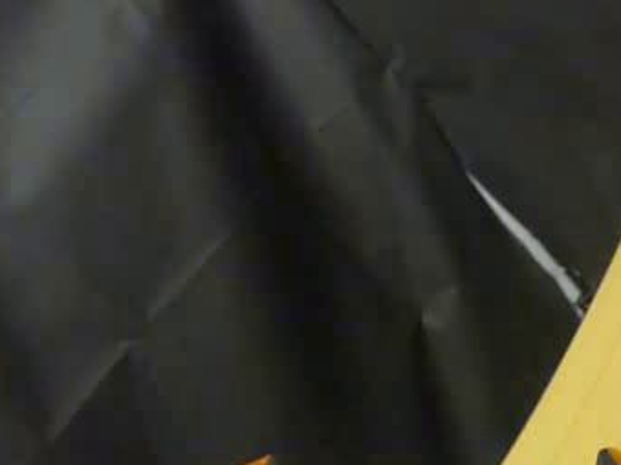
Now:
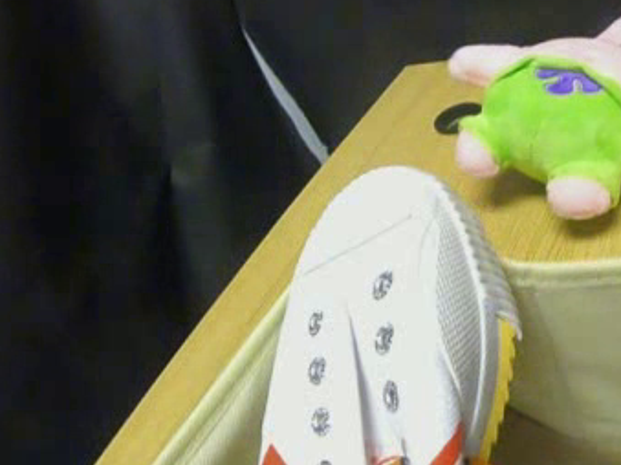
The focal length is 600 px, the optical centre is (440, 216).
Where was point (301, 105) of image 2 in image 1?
[535, 234]
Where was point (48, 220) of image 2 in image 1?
[315, 379]
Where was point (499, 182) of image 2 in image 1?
out of view
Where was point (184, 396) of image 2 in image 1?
out of view
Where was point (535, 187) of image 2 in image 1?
out of view
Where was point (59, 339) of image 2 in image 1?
out of view
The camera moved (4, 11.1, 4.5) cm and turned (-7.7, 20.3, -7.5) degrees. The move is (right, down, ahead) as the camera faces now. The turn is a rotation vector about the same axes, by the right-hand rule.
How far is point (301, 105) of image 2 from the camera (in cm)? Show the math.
In image 1: (535, 234)
Lens distortion: too large to triangulate
Depth by eye ≈ 102.4 cm
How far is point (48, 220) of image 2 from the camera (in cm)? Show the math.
In image 1: (315, 379)
Lens distortion: too large to triangulate
Depth by eye ≈ 68.0 cm
